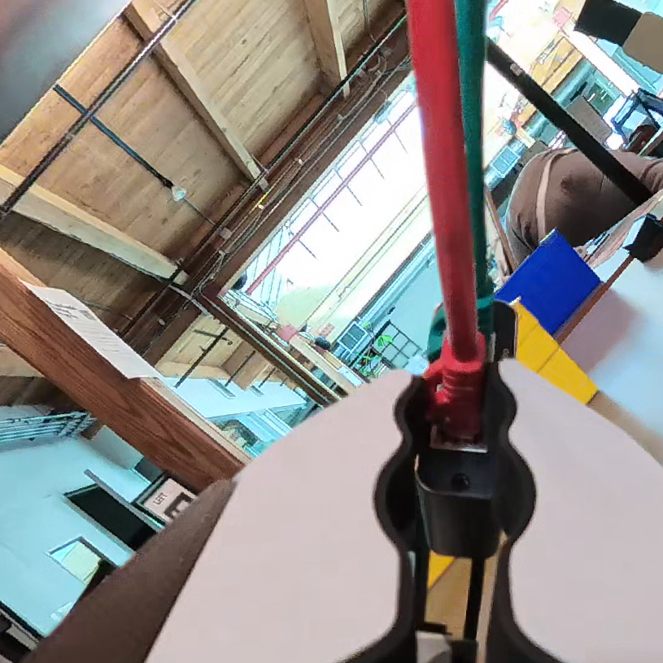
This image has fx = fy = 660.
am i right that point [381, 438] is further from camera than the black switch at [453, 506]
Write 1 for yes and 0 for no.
0

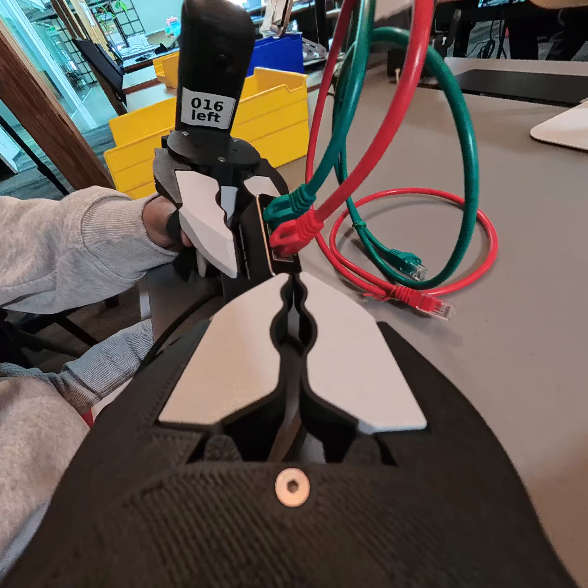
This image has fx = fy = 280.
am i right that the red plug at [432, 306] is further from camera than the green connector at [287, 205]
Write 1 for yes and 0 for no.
1

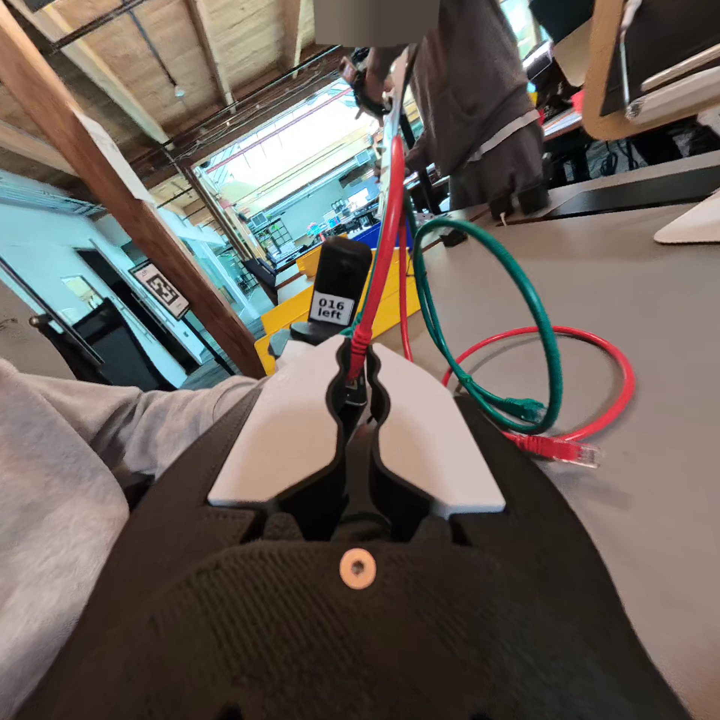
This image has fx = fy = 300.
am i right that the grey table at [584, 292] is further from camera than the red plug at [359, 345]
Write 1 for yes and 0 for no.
1

